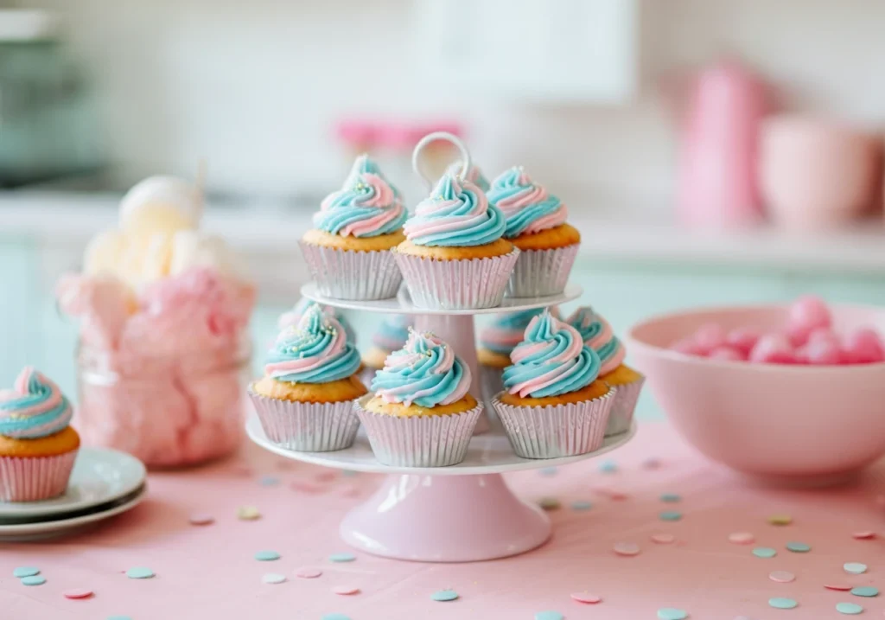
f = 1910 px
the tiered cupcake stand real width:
21.5 centimeters.
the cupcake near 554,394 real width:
6.9 centimeters.
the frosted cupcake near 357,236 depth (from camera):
111.3 centimeters.
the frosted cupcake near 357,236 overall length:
8.2 centimeters.
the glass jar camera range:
123.8 centimeters.
